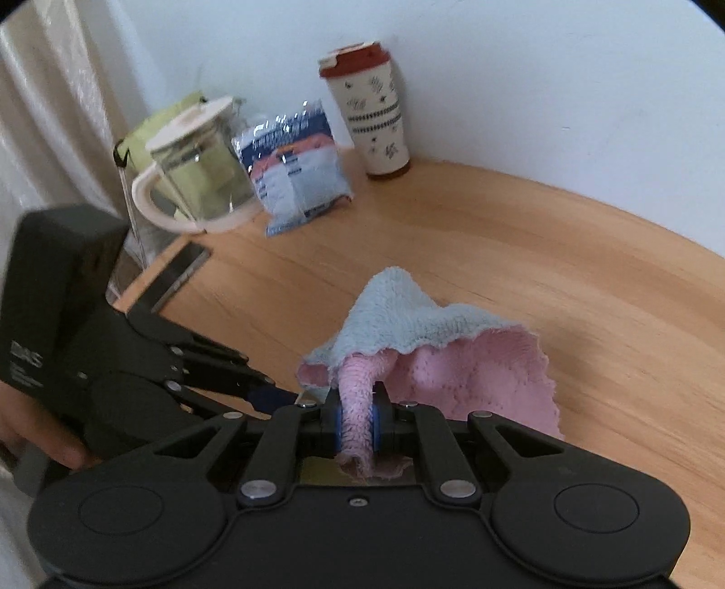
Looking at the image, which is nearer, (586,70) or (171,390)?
(171,390)

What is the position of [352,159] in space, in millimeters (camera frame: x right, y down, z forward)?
(-14, -249, 506)

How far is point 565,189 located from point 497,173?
0.090 m

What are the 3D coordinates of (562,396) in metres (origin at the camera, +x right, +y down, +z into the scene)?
(0.145, 0.060, 0.205)

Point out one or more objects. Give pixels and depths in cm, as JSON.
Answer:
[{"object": "cloth", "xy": [431, 345], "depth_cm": 12.7}]

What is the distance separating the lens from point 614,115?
0.696 feet

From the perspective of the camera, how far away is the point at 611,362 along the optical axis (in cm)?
20.4

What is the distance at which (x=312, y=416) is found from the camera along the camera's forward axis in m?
0.096

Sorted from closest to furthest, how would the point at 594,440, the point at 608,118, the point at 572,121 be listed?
1. the point at 594,440
2. the point at 608,118
3. the point at 572,121

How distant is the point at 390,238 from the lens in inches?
14.20

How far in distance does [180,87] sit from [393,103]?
2.486 feet

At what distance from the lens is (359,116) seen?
13.97 inches

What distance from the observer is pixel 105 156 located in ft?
2.093

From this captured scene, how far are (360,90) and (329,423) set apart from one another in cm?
36.9

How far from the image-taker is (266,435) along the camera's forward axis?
0.248 feet

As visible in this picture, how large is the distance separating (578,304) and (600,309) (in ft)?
0.067

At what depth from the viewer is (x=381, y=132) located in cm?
37.3

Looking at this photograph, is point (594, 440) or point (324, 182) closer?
point (594, 440)
